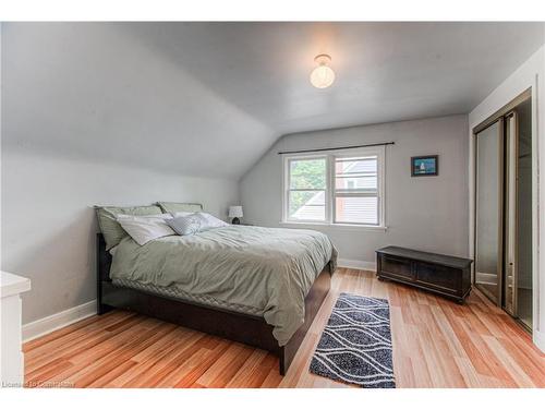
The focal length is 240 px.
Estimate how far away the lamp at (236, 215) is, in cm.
444.1
